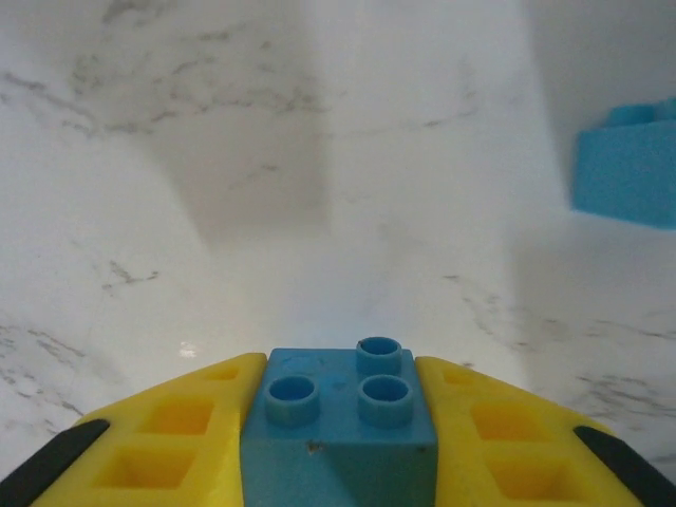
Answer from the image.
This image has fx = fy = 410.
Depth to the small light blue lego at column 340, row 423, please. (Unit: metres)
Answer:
0.068 m.
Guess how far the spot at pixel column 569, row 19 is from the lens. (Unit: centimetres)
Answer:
It's roughly 9.2 cm from the lens.
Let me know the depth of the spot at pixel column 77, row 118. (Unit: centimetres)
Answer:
That's 9.5 cm.
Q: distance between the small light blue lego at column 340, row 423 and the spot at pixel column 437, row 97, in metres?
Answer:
About 0.073 m, straight-line.
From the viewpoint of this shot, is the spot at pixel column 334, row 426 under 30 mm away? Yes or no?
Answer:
No.
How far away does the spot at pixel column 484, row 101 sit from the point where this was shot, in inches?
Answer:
Maybe 3.8 in.
